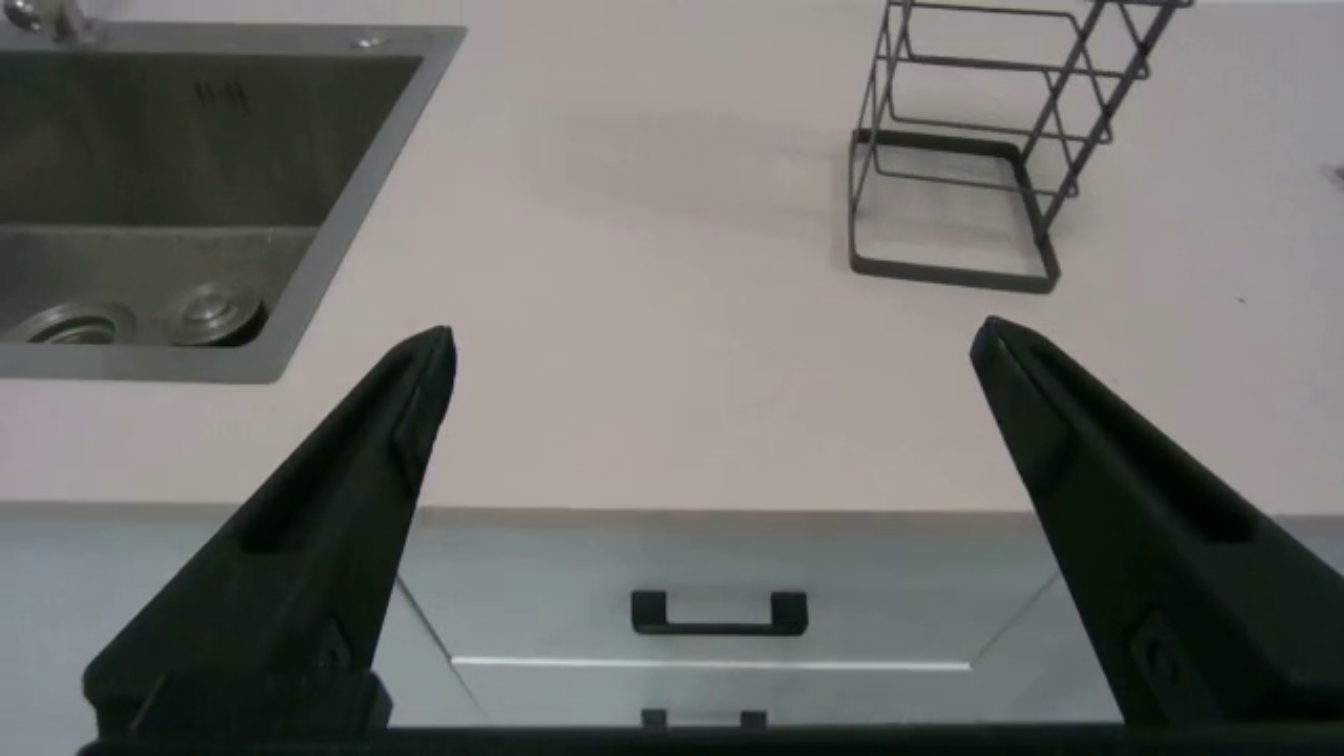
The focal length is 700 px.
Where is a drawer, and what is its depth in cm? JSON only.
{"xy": [916, 597], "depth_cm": 40.8}
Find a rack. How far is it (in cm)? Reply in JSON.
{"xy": [996, 143], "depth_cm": 49.1}
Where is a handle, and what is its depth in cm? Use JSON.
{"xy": [652, 622], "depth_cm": 40.4}
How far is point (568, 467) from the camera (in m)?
0.317
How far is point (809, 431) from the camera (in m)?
0.332
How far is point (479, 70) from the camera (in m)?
0.581
